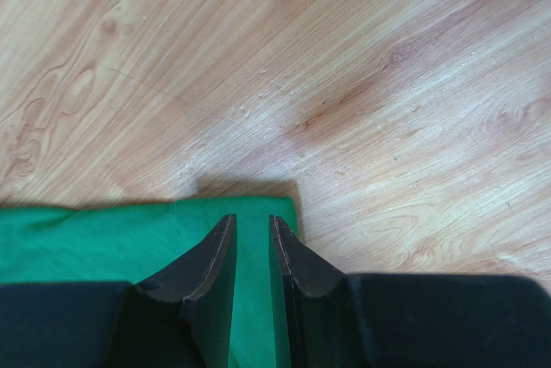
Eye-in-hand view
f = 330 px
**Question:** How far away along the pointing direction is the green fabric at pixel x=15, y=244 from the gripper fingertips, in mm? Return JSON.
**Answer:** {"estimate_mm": 63}

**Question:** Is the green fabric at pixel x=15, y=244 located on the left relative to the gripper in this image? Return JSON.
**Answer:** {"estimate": true}

